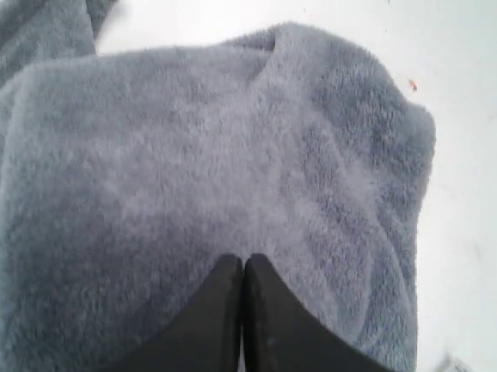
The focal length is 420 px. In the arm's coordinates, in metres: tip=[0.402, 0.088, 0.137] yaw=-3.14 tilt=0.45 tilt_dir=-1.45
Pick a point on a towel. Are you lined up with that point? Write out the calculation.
Towel: at (119, 171)
Going straight down, the gripper lands at: (248, 262)
Error right in the picture ≈ -0.050 m
Error up in the picture ≈ 0.043 m
Picture right, in the arm's axes = (cos(yaw), sin(yaw)) = (cos(-3.14), sin(-3.14)) = (-1.000, -0.002)
Picture up, in the arm's axes = (-sin(yaw), cos(yaw)) = (0.002, -1.000)
Move = error right × picture right + error up × picture up = -0.050 × (-1.000, -0.002) + 0.043 × (0.002, -1.000) = (0.050, -0.043) m
New position = tip + move = (0.402, 0.088) + (0.050, -0.043) = (0.452, 0.045) m
Length of the move = √(0.050² + (-0.043)²) = 0.066 m
Lined up (within 0.02 m)? 0.066 ≥ 0.02, so no
